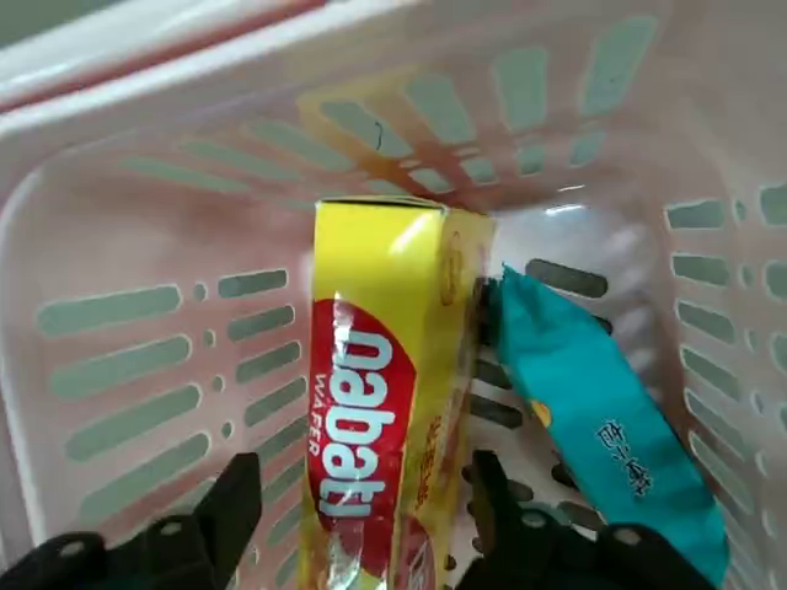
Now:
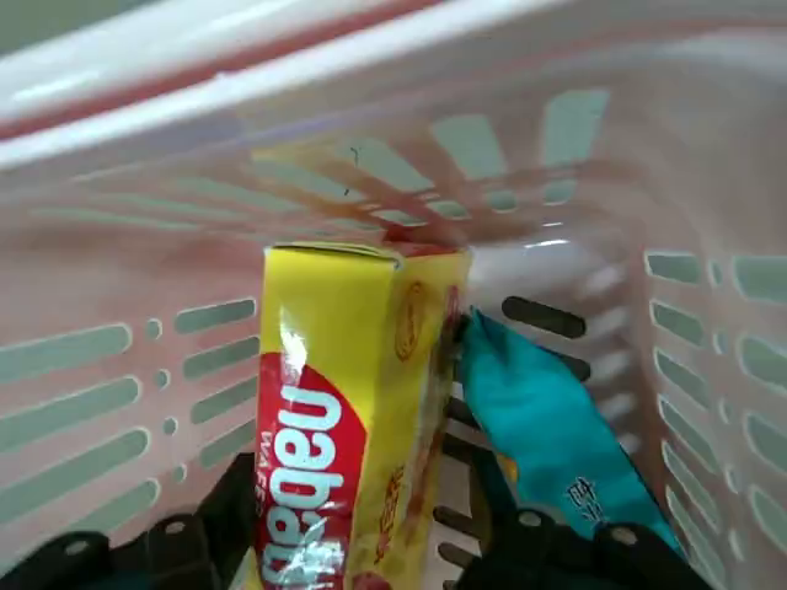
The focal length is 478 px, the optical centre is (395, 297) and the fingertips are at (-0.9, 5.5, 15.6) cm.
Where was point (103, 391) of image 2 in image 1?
[160, 347]
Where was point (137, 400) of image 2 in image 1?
[188, 357]
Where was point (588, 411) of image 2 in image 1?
[616, 358]
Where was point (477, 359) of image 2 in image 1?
[508, 312]
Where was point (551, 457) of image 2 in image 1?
[582, 402]
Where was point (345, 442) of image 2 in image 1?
[396, 381]
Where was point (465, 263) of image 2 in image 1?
[491, 228]
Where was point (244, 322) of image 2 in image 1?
[277, 292]
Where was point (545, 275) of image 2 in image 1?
[566, 238]
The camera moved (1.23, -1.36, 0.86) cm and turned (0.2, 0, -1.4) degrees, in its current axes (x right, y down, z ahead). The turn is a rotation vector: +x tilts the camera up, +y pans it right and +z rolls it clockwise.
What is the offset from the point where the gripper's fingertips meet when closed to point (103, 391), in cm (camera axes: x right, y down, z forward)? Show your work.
In image 1: (160, 347)
Lens distortion: small
With the camera's turn undone = (160, 347) rotated by (-0.2, 0, 1.4) degrees = (159, 343)
Shift in x = 159 − 103 = 56 px
Pixels from centre = 159 − 395 = -236 px
Depth = (focal length × move right − pixels from centre × move ahead) ÷ shift = (478 × 1.23 − (-236) × 0.86) ÷ 56 = (587.94 − (-202.96)) ÷ 56 = 790.9 ÷ 56 = 14.1 cm
Right of the camera = (x − centre x) × depth ÷ focal length = (103 − 395) × 14.1 ÷ 478 = -8.6 cm
Down from the camera = (y − centre y) × depth ÷ focal length = (391 − 297) × 14.1 ÷ 478 = 2.8 cm
Offset = (right, down, depth) − fingertips = (-8.6, 2.8, 14.1) − (-0.9, 5.5, 15.6) = (-7.7, -2.7, -1.5) cm
Would closing now pinch that exact spot? no
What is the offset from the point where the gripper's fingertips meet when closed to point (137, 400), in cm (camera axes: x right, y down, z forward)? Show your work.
In image 1: (188, 357)
Lens distortion: small
With the camera's turn undone = (188, 357) rotated by (-0.2, 0, 1.4) degrees = (186, 354)
Shift in x = 186 − 137 = 49 px
Pixels from centre = 186 − 395 = -209 px
Depth = (focal length × move right − pixels from centre × move ahead) ÷ shift = (478 × 1.23 − (-209) × 0.86) ÷ 49 = (587.94 − (-179.74)) ÷ 49 = 767.68 ÷ 49 = 15.7 cm
Right of the camera = (x − centre x) × depth ÷ focal length = (137 − 395) × 15.7 ÷ 478 = -8.5 cm
Down from the camera = (y − centre y) × depth ÷ focal length = (400 − 297) × 15.7 ÷ 478 = 3.4 cm
Offset = (right, down, depth) − fingertips = (-8.5, 3.4, 15.7) − (-0.9, 5.5, 15.6) = (-7.6, -2.1, 0.1) cm
Would closing now pinch that exact spot? no
